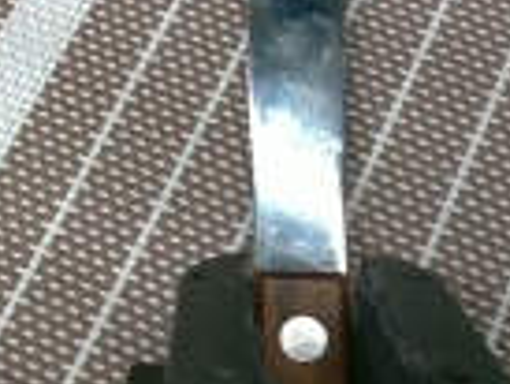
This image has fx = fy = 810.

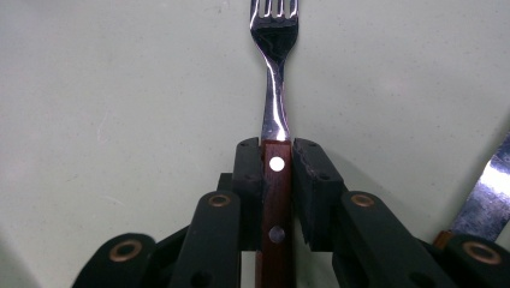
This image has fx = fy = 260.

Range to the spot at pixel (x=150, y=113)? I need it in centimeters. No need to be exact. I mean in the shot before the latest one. about 12 cm
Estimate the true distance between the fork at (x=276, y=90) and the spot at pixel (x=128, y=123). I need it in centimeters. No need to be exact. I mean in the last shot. about 8 cm
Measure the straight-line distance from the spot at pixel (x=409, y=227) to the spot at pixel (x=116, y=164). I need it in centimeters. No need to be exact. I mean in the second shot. about 14 cm
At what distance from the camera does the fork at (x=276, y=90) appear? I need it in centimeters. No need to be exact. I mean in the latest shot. about 12 cm
